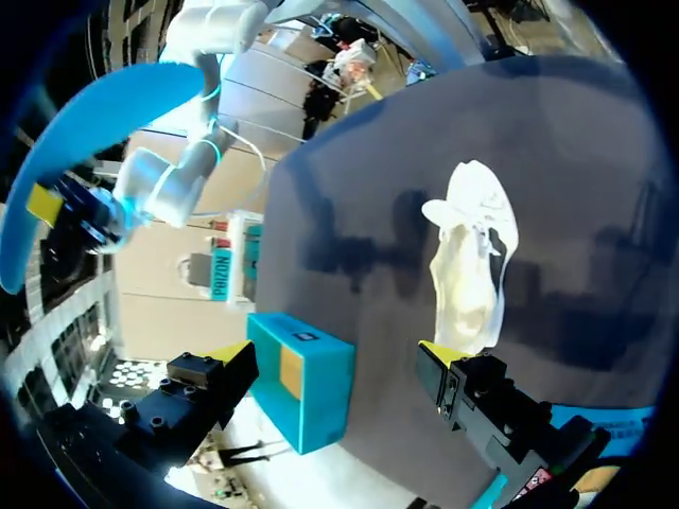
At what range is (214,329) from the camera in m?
2.179

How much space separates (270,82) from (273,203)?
2.026m

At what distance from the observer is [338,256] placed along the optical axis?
564 mm

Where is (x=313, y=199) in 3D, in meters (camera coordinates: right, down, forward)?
(-0.075, -0.187, 0.682)

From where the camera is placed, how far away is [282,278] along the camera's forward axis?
2.597ft

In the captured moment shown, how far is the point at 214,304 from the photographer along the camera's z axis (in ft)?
7.004

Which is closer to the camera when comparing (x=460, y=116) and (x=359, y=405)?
(x=460, y=116)

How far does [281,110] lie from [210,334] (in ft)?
8.667

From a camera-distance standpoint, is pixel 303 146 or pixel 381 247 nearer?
pixel 381 247

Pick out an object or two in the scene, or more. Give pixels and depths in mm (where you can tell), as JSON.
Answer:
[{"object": "shoe", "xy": [472, 265], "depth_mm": 229}, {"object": "raised insole", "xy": [94, 137]}]

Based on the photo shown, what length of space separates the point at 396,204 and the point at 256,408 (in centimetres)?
436.6

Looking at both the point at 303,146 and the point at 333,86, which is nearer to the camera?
the point at 303,146

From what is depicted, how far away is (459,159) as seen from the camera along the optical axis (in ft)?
1.089

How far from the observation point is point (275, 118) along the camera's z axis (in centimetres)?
202.5

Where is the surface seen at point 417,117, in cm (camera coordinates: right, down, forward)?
(17.8, -31.7, 40.3)

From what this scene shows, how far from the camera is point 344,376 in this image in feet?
1.530

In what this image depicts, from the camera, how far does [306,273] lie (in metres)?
0.676

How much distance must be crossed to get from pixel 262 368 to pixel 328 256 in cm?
48.1
